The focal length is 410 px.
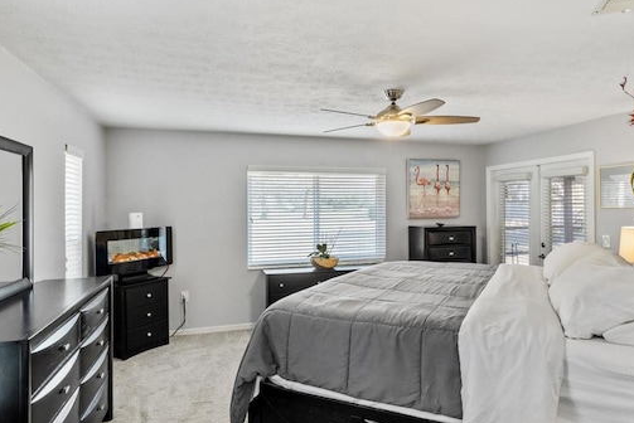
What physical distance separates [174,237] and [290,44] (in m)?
3.31

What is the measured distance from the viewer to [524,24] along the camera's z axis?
211 centimetres

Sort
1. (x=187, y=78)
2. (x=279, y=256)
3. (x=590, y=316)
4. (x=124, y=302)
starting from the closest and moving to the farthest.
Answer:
(x=590, y=316)
(x=187, y=78)
(x=124, y=302)
(x=279, y=256)

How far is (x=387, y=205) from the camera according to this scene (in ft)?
19.1

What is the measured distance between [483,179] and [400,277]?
12.2ft

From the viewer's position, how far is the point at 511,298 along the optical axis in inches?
79.4

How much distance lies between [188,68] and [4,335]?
75.0 inches

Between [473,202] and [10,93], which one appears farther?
[473,202]

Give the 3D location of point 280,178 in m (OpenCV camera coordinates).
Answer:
(-0.47, -0.44, 5.38)

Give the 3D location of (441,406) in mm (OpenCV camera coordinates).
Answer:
(555, 863, 1774)

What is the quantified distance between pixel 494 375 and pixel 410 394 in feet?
1.32

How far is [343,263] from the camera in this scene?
220 inches

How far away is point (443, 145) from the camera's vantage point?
5.98m

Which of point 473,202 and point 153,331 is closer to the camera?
point 153,331

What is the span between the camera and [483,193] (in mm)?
6102

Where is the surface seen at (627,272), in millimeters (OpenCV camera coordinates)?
(1328, 262, 1671)

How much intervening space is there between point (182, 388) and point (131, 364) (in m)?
0.89

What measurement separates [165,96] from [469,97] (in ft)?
8.55

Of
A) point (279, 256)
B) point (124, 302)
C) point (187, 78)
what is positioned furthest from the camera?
point (279, 256)

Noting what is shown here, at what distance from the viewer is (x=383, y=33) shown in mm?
2234

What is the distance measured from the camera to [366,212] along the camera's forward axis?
18.8 feet

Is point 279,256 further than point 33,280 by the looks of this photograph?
Yes

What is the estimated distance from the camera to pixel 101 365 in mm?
2876
